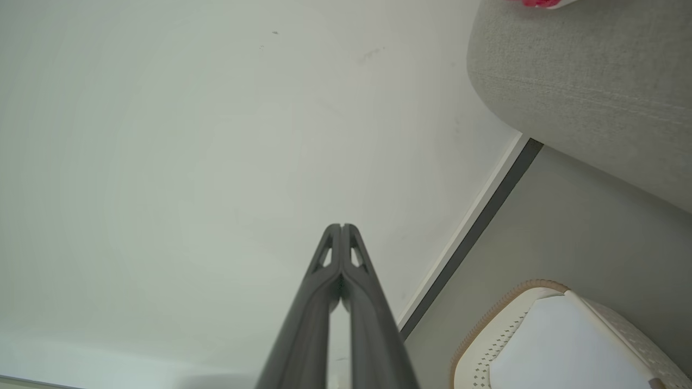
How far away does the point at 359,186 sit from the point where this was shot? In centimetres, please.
About 60.6 centimeters from the camera.

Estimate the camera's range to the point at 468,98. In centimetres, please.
I'd estimate 54.2 centimeters.

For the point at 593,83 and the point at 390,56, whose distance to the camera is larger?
Farther: the point at 390,56

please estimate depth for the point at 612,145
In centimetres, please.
Roughly 20.8 centimeters.

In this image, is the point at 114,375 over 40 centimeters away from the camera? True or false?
True.

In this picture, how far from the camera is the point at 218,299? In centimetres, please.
72.2 centimeters, roughly.

